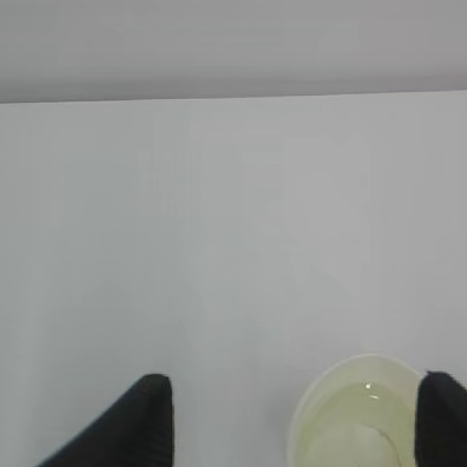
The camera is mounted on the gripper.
Input: For alignment with the paper cup, what lateral step should the arm take? (in millimetres) No need to be exact. Use signs: + is right.
Output: 38
Input: How far should the end effector advance along its axis to be level with the paper cup? (in millimetres) No need to be exact.
Output: 153
Input: Wrist camera view: which way, up or down, to aim the gripper at the paper cup?
Output: down
